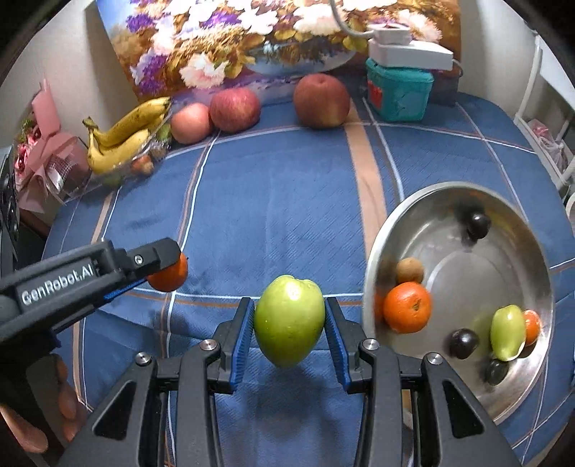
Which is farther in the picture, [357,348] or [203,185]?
[203,185]

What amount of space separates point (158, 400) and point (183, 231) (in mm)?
212

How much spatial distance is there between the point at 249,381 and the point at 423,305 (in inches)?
5.98

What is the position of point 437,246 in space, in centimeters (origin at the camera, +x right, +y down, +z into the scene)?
(14.3, 0.0, 17.5)

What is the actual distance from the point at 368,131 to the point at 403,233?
15.8cm

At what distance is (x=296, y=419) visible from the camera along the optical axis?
14.1 centimetres

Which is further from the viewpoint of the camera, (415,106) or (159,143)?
(159,143)

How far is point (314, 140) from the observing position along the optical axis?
251 mm

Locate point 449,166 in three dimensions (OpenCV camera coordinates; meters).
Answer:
(0.200, -0.098, 0.202)

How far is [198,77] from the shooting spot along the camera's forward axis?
26.6 cm

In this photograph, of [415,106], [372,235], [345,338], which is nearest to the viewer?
[345,338]

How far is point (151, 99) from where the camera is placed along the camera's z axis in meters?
0.286

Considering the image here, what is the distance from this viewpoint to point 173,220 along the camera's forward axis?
0.817 feet

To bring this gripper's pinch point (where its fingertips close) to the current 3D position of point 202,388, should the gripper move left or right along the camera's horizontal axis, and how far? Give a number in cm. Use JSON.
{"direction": "left", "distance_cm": 2.7}

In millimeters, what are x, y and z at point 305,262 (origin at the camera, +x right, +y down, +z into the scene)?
(17, 14, 194)

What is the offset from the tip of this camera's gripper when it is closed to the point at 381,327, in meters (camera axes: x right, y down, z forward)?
(0.069, 0.023, 0.015)

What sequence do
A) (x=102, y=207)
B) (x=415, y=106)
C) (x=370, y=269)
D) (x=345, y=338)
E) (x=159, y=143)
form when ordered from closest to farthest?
(x=345, y=338), (x=370, y=269), (x=415, y=106), (x=159, y=143), (x=102, y=207)

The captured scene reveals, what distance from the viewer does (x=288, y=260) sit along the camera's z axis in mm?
198

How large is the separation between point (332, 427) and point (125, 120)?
1.583 feet

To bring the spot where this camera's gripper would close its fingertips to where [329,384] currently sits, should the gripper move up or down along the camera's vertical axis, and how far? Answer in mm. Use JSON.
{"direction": "down", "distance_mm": 74}

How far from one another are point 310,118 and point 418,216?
0.588 ft

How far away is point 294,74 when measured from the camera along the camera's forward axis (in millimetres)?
268

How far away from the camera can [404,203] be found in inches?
6.47

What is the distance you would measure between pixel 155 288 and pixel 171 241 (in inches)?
1.59

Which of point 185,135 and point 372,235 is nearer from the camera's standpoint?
point 372,235

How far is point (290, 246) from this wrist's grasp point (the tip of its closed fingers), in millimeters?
82

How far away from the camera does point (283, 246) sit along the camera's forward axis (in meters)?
0.203
